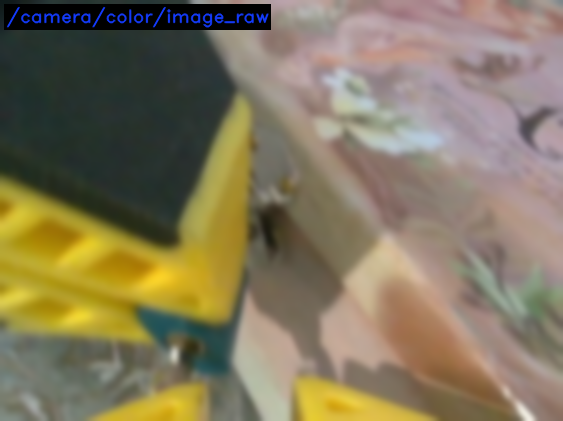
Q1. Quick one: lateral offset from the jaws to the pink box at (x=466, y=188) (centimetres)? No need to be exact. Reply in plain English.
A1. The lateral move that lines the hand up with the pink box at (x=466, y=188) is 5 cm to the right.

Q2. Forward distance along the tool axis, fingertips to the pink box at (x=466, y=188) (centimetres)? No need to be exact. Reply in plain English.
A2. Ignoring sideways offset, the pink box at (x=466, y=188) is ahead of the fingertips along the gripper's axis by 4 cm.

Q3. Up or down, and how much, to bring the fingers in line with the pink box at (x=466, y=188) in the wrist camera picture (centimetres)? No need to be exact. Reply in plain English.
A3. On the wrist cam picture, the pink box at (x=466, y=188) is away from where the fingers aim, vertically, by 2 cm up.

